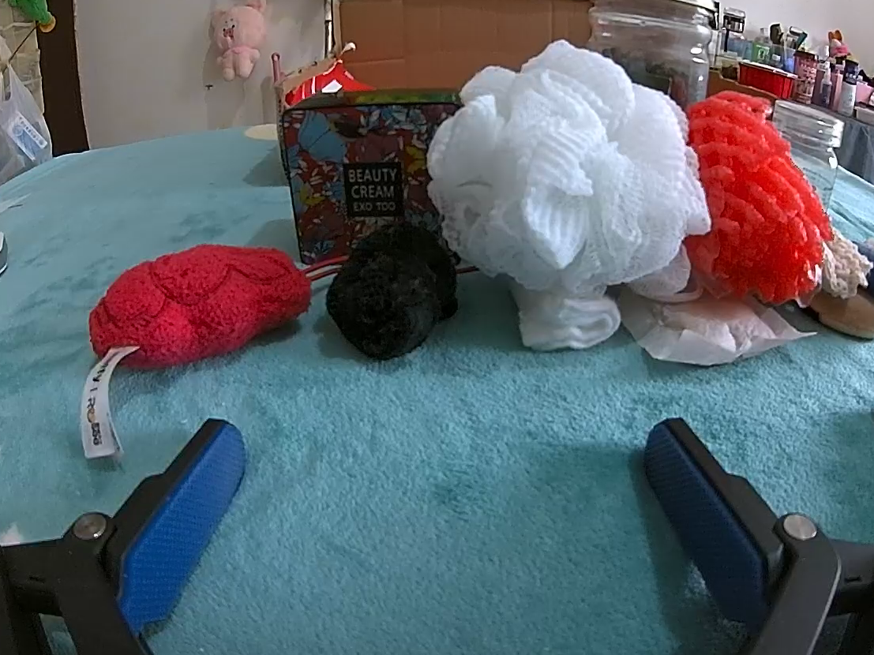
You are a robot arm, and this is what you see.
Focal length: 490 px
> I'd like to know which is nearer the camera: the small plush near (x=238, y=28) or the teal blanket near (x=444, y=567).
For the small plush near (x=238, y=28) versus the teal blanket, closer to the camera is the teal blanket.
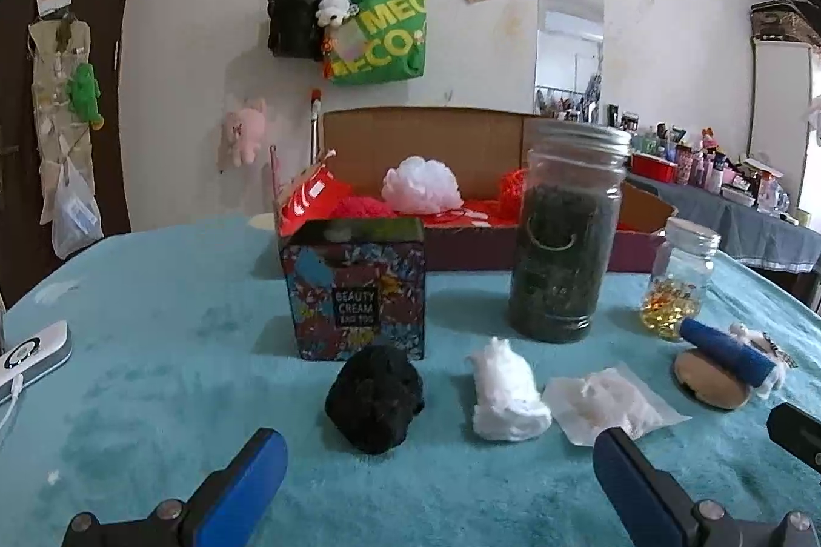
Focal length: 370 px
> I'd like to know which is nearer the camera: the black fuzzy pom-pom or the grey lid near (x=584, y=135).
For the black fuzzy pom-pom versus the grey lid near (x=584, y=135), closer to the camera is the black fuzzy pom-pom.
